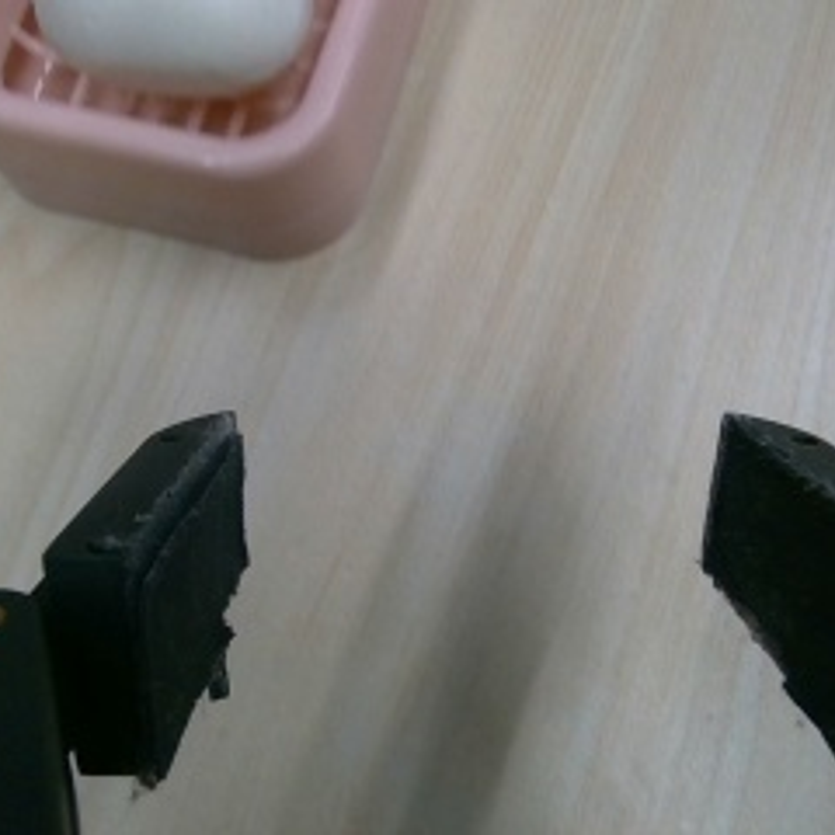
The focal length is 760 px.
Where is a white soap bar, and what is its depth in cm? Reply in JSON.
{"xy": [182, 46], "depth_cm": 13.1}
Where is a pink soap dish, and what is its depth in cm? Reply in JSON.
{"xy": [238, 175], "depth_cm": 13.6}
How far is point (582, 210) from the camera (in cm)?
16.5
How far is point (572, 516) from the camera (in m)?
0.151
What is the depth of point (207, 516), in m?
0.085
